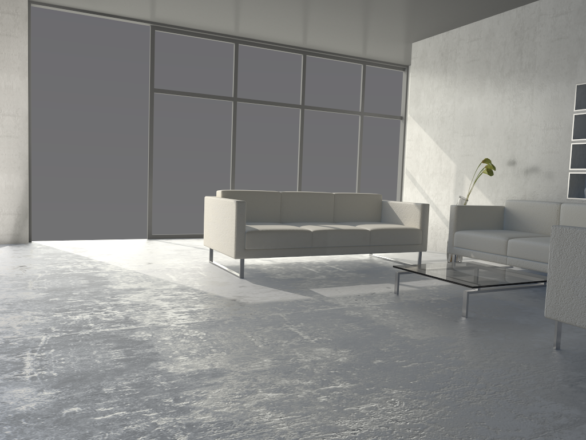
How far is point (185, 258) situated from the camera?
4741mm

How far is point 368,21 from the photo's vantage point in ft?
18.0

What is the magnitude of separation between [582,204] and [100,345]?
147 inches

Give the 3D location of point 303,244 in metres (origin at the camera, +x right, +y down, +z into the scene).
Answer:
(0.08, 0.19, 4.06)

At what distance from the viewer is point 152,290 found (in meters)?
3.36

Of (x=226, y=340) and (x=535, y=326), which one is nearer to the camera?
(x=226, y=340)

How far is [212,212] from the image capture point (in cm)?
429

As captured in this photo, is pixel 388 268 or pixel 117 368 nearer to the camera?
pixel 117 368

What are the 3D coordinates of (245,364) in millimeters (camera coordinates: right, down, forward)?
(-194, 591, 2083)

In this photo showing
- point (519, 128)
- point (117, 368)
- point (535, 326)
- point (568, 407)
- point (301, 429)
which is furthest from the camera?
point (519, 128)

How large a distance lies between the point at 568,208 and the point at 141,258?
3707mm

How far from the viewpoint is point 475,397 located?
72.3 inches

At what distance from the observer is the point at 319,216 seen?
4.80 m

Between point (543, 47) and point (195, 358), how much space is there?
4.28 meters

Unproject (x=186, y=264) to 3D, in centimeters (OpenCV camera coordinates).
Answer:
(-92, 39, 437)

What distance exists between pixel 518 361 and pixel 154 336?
1655 mm

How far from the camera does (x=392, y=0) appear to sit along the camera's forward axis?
4843mm

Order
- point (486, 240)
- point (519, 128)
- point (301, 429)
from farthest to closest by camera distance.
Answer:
1. point (519, 128)
2. point (486, 240)
3. point (301, 429)

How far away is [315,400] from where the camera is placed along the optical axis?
5.77ft

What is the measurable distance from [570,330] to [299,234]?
2.00 m

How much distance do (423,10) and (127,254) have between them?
12.4 ft

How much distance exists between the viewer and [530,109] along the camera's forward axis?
188 inches
